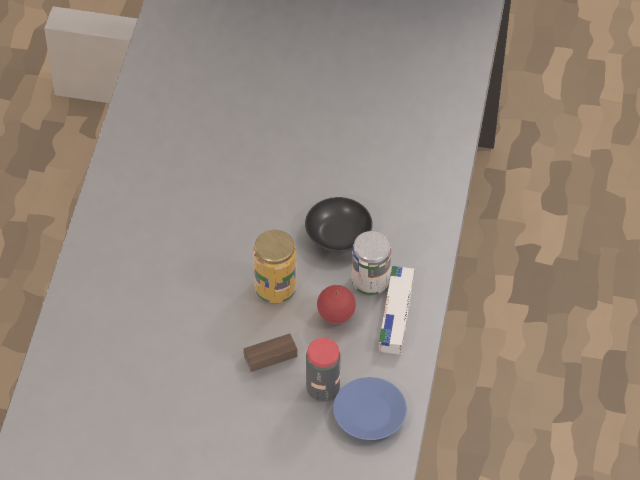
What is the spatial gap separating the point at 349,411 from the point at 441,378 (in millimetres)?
905

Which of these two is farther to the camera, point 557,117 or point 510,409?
point 557,117

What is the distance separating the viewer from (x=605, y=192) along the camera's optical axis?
207.92 inches

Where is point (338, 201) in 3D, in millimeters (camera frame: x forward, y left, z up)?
(4352, -40, 84)

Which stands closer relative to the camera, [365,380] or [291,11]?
[365,380]

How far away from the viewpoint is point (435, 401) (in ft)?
16.051

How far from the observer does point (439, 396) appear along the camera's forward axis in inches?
192.96

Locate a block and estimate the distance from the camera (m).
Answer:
(270, 352), 4.113 m

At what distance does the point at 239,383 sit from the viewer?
13.466 ft

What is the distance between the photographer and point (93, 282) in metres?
4.255

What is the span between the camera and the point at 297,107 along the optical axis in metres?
4.548

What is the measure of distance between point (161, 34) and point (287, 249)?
2.670ft

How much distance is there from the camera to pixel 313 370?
399.2cm

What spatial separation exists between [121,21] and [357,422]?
5.441 ft

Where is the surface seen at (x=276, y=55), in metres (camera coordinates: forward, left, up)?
(4.642, 0.101, 0.430)

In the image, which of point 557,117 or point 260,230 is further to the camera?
point 557,117

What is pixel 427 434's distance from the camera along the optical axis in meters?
4.836

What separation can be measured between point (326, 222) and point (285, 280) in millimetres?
240
